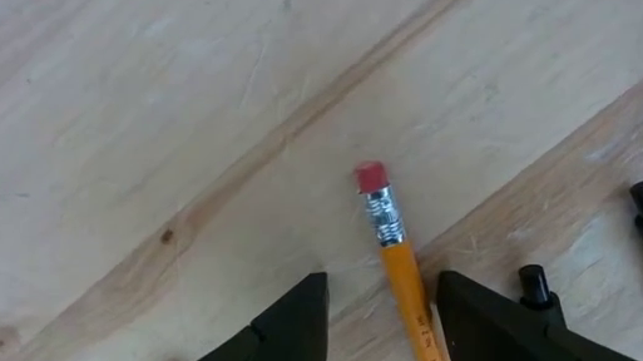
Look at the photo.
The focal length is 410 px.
the orange pencil at (401,266) gripper-relative location:
Right 0.1 inches, up 0.6 inches, back 0.7 inches
